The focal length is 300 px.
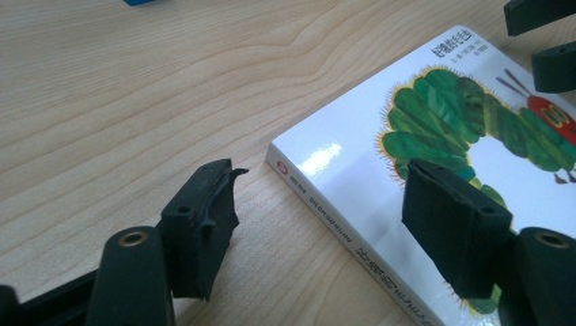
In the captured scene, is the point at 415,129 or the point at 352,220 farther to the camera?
the point at 415,129

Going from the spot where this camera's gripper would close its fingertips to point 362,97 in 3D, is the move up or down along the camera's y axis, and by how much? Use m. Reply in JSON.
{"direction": "up", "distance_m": 0.039}

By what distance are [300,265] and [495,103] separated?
0.142 m

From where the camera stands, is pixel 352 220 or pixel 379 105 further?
pixel 379 105

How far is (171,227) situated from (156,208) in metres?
0.053

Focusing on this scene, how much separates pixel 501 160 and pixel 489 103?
0.038 meters

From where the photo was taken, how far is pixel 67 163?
114 mm

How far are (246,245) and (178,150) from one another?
50 millimetres

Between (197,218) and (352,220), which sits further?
(352,220)

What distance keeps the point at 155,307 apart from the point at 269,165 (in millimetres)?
89

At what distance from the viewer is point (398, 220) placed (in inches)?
4.50

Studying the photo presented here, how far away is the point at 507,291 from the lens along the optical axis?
62 millimetres

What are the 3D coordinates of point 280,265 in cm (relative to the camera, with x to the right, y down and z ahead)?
(-0.3, 4.0, 11.3)

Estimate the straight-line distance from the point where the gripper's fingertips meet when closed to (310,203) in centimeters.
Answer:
1.4

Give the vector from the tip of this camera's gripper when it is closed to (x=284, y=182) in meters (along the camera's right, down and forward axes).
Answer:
(-0.012, 0.002, 0.017)

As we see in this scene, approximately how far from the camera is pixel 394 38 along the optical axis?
204 mm

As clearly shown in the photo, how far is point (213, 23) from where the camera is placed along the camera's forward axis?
167 millimetres

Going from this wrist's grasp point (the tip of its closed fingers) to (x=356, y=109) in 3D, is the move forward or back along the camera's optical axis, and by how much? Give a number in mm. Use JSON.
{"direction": "forward", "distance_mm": 26}

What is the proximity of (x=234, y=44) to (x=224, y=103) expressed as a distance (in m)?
0.043

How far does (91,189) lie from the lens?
11.1cm

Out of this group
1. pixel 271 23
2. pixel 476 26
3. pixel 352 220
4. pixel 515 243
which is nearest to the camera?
pixel 515 243

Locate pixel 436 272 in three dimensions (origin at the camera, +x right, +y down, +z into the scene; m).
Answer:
(0.055, 0.040, 0.107)

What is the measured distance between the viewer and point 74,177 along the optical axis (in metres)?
0.112

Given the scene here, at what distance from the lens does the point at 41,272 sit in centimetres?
9.6

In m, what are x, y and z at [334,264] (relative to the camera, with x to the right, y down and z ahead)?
(0.019, 0.041, 0.117)

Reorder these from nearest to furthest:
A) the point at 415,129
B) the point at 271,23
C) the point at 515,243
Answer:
the point at 515,243
the point at 415,129
the point at 271,23

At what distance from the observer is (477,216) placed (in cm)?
6.4
